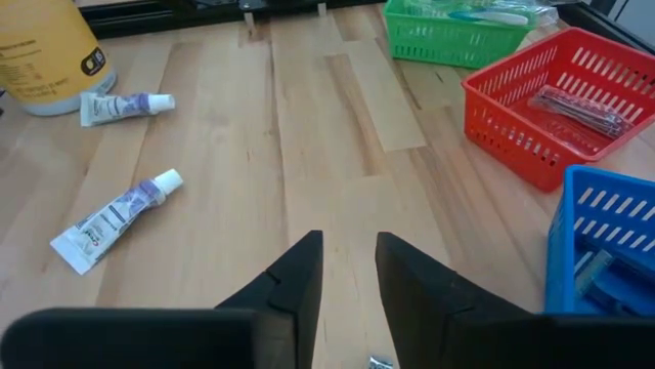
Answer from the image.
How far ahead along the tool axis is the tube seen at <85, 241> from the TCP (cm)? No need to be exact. 12cm in the pointing direction.
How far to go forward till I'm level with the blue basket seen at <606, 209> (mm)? Roughly 98mm.
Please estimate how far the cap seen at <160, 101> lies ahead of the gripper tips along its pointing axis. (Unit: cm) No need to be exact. About 26cm, forward only.
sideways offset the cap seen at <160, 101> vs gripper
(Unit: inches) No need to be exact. 7in left.
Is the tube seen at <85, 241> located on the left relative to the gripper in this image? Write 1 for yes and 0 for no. 1
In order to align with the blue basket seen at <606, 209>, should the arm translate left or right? Should be right.
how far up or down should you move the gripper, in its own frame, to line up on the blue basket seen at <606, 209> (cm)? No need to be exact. Go 3cm down.
